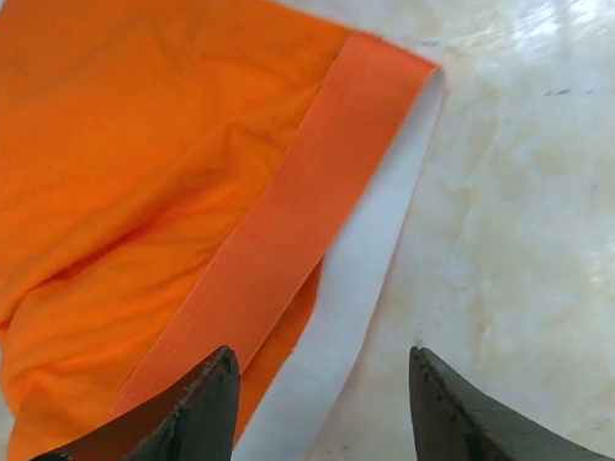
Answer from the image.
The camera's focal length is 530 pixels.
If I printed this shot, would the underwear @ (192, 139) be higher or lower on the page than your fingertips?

higher

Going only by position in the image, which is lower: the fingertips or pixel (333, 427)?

pixel (333, 427)

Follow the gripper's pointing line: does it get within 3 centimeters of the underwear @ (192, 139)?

no

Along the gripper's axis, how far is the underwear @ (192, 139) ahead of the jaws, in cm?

8.3 centimeters

